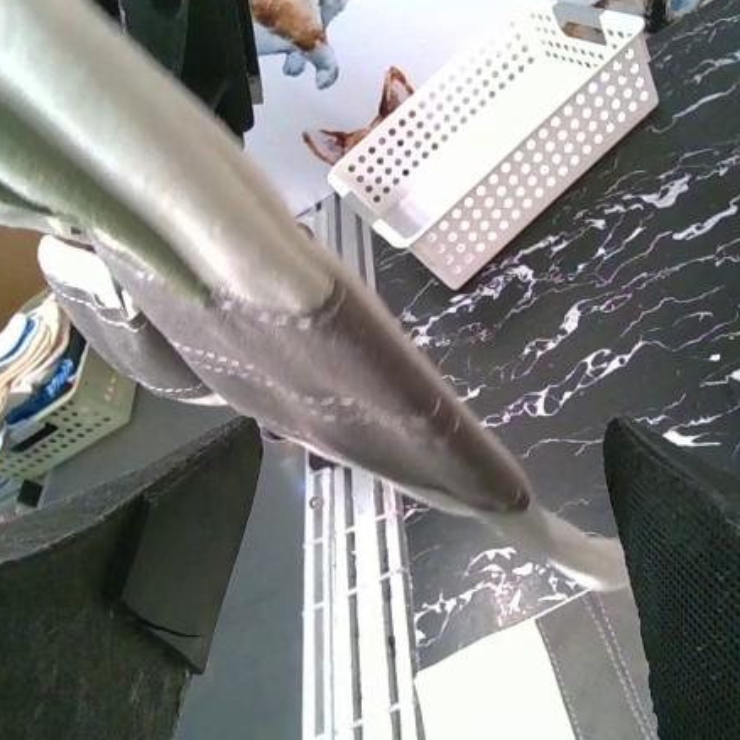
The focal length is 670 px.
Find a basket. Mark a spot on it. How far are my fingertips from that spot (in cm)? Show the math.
Where the fingertips would meet: pixel (432, 429), depth ≈ 14.9 cm
Basket: pixel (426, 173), depth ≈ 75.6 cm
Forward = object depth - fingertip depth = 75.6 - 14.9 = 60.7 cm
Right of the fingertips ≈ -1.7 cm
Down from the fingertips ≈ -21.2 cm
Total distance = √(forward² + right² + down²) = √(60.7² + (-1.7)² + (-21.2)²) = 64.3 cm
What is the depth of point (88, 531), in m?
0.08
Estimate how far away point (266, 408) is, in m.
0.12
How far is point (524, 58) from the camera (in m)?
0.75
